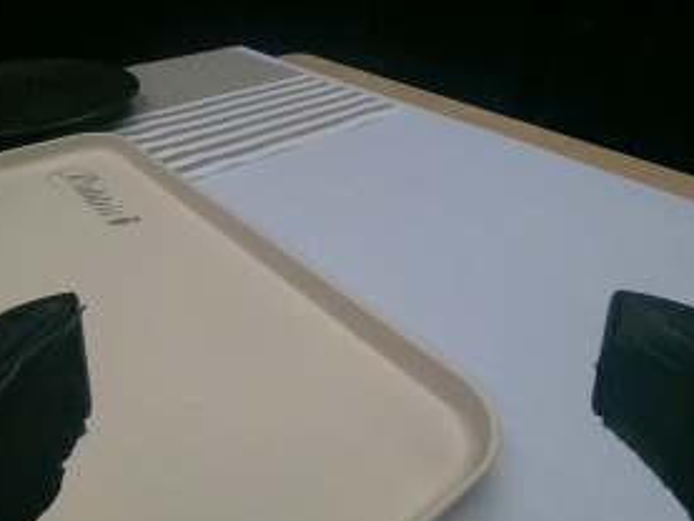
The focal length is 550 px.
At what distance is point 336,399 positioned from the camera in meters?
0.226

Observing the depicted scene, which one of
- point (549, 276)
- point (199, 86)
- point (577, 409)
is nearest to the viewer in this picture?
point (577, 409)

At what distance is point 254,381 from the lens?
0.754ft

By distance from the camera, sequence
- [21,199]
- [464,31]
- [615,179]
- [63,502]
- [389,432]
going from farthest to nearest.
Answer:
[464,31], [615,179], [21,199], [389,432], [63,502]

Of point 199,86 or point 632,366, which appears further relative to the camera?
point 199,86

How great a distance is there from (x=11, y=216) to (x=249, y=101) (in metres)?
0.270

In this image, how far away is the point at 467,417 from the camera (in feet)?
0.714

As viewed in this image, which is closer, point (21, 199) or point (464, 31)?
point (21, 199)

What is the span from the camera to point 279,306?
27.2cm

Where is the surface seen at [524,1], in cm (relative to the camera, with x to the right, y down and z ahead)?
(42.1, -62.1, 136.4)

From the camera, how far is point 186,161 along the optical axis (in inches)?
16.15

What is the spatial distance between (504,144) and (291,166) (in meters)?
0.185

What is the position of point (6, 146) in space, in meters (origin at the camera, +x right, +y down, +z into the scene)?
(-0.268, -0.090, 0.404)

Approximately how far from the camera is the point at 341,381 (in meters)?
0.234

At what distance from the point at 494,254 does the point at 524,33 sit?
1.245 m

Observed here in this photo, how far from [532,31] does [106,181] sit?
4.240ft

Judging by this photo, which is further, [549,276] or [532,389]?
[549,276]

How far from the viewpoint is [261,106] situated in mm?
520

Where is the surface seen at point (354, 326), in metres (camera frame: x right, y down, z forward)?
(0.003, 0.031, 0.258)

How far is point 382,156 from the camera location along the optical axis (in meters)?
0.441

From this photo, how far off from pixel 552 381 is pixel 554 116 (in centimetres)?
135.9

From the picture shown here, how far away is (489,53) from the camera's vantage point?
1.433 meters

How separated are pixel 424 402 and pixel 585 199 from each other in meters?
0.239
